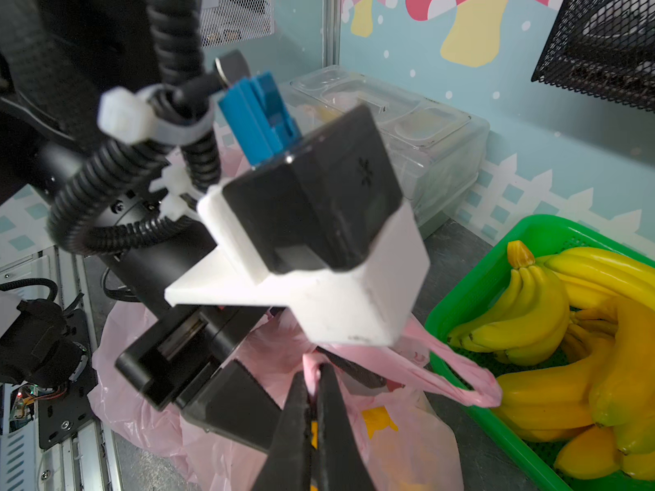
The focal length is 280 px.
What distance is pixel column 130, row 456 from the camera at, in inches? Roughly 13.9 in.
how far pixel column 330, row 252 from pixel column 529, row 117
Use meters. Roughly 0.585 m.
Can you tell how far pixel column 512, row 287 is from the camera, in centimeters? Roughly 46.4 cm.
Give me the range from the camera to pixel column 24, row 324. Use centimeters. Roughly 31.5 cm.
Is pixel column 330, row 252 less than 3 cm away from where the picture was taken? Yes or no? No.
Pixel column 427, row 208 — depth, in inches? Roughly 19.0 in.
